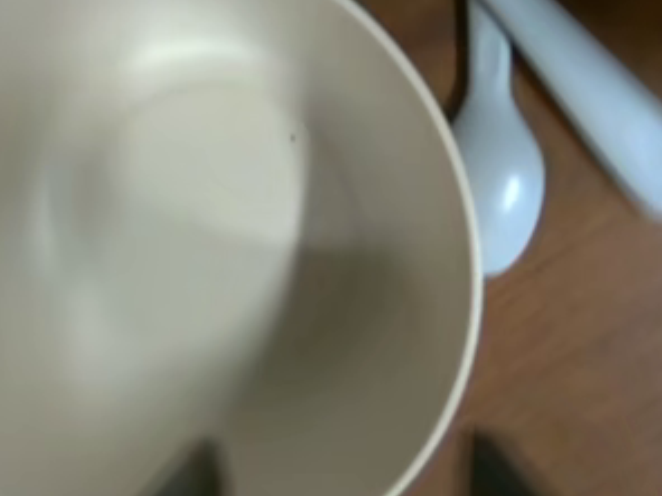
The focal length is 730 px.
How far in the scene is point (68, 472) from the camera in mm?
231

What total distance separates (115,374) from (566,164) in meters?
0.166

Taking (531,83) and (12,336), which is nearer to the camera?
(531,83)

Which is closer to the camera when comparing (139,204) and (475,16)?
(475,16)

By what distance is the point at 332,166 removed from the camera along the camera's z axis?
23.0 centimetres

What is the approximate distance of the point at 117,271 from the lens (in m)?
0.251

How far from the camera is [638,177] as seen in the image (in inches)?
8.42

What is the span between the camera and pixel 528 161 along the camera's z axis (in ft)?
0.702

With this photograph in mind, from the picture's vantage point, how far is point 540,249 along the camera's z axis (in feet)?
0.739

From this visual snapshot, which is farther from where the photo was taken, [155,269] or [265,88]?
[155,269]

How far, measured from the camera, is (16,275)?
243 mm

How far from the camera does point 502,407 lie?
0.784 ft

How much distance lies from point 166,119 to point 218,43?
0.033 m

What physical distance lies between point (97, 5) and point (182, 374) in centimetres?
12.5

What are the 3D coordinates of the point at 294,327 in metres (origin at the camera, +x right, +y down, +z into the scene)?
(-0.012, 0.026, 0.245)

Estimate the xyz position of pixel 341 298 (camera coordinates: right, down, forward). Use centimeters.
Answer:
(0.3, 1.6, 23.8)

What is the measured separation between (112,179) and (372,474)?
5.04 inches

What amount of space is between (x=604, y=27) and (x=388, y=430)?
0.428 feet

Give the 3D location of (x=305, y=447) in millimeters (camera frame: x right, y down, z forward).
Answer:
(-8, 60, 221)

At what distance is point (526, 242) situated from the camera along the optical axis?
0.728 feet

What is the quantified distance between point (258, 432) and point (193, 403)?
30mm
